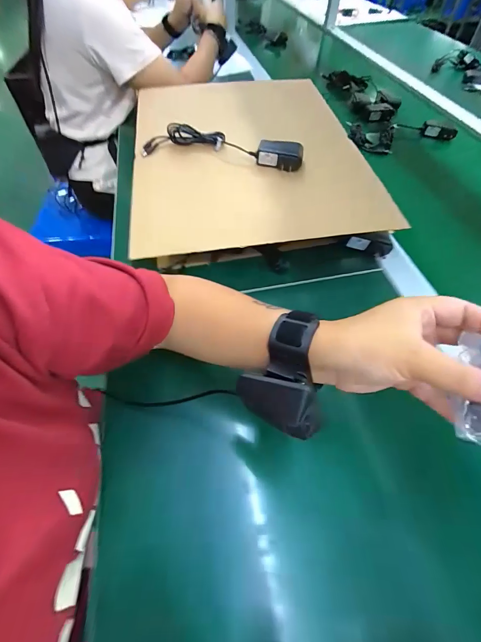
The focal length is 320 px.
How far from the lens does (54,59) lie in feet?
1.99

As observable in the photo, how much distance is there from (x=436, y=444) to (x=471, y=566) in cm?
8.8

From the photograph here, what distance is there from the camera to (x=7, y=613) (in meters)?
0.20

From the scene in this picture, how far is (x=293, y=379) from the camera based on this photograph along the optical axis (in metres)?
0.25

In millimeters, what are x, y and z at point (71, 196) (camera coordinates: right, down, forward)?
(-513, -389, 897)

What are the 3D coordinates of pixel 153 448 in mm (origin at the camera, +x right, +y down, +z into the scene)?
(-93, 125, 363)

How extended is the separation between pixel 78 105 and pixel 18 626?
33.68 inches

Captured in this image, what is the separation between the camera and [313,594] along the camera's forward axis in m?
0.31

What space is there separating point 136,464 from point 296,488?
0.541ft

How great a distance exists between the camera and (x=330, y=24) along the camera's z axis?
3.697 ft

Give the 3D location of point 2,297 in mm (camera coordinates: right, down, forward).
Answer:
(-137, -17, 180)

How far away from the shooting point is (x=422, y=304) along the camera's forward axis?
232 mm

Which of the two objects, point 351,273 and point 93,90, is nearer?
point 351,273

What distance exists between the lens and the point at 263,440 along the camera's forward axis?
1.215ft

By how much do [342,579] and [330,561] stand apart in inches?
0.55

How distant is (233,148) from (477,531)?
537mm

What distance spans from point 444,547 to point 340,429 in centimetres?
11.7

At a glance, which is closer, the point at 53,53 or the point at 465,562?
the point at 465,562

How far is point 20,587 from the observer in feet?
0.68

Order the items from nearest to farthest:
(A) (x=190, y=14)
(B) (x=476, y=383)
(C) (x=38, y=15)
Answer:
(B) (x=476, y=383) < (C) (x=38, y=15) < (A) (x=190, y=14)

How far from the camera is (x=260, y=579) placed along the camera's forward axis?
0.32m

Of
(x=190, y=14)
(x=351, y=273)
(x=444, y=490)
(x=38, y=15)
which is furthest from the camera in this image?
(x=190, y=14)
